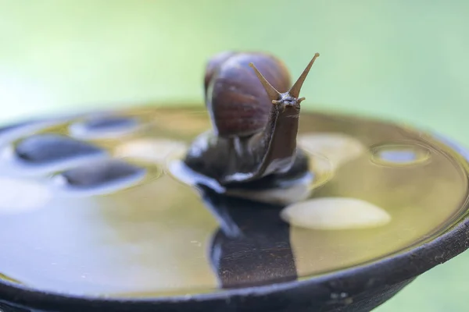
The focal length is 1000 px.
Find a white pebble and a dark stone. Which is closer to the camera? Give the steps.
White pebble: at (334, 214), depth ≈ 36.8 cm
Dark stone: at (53, 149), depth ≈ 43.8 cm
Comparison: 36.8 < 43.8
Closer: white pebble
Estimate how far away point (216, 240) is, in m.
0.35
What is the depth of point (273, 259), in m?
0.34
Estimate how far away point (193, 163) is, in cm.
41.3
